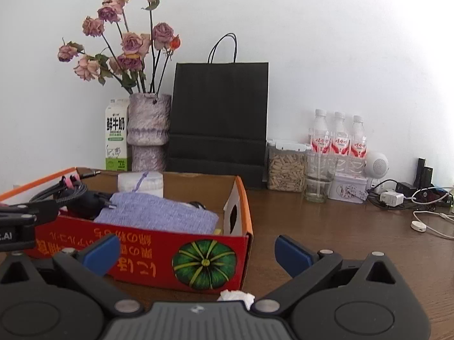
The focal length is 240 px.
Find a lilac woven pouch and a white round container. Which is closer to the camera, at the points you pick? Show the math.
Lilac woven pouch: at (156, 213), depth ≈ 26.8 cm
White round container: at (140, 184), depth ≈ 33.5 cm
Depths: 26.8 < 33.5
Closer: lilac woven pouch
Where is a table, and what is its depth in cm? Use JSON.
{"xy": [342, 237], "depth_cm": 34.1}
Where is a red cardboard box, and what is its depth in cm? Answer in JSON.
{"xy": [147, 256], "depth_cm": 21.6}
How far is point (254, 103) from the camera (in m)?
0.558
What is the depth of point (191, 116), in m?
0.615
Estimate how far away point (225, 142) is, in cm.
60.3
